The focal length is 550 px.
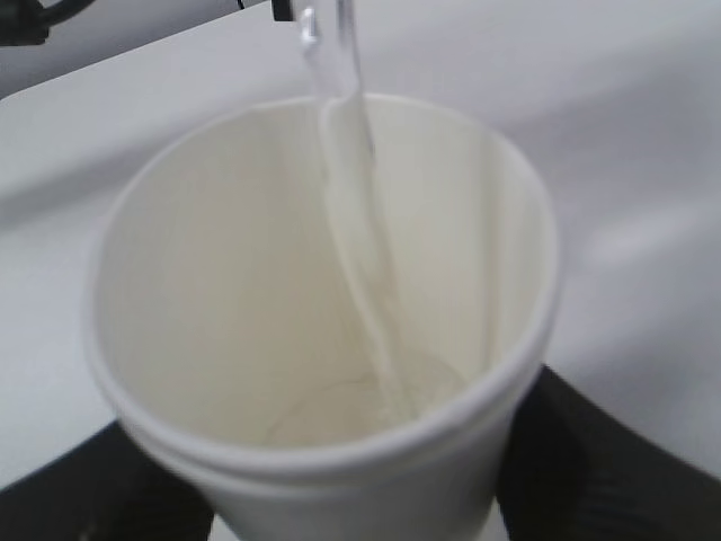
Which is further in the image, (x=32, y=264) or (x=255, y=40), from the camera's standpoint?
(x=255, y=40)

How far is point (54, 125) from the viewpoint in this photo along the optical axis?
1.751 feet

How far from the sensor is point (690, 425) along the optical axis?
0.593ft

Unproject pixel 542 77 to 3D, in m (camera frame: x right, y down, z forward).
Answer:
(0.119, -0.115, 0.369)

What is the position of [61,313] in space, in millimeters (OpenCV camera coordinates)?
(-168, 36, 310)

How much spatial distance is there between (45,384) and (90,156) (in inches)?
9.76

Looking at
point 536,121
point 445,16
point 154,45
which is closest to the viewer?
point 536,121

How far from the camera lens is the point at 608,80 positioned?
1.132 ft

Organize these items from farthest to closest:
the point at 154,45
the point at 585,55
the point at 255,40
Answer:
the point at 154,45
the point at 255,40
the point at 585,55

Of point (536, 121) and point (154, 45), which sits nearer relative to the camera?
point (536, 121)

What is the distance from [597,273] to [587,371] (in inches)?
1.99

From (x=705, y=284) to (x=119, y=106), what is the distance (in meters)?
0.497

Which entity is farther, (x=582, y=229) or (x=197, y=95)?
(x=197, y=95)

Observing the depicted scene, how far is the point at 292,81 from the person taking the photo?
0.469 m

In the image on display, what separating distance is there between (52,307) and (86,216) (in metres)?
0.090

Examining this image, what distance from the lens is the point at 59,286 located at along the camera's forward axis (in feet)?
1.085

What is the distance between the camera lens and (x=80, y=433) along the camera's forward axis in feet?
0.798

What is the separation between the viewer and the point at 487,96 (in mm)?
370

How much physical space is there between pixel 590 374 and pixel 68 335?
256mm

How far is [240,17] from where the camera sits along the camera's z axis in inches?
25.15

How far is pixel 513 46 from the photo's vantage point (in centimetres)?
41.3

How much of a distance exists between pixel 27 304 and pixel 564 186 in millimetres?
308

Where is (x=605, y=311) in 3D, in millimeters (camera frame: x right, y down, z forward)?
(96, 25, 221)
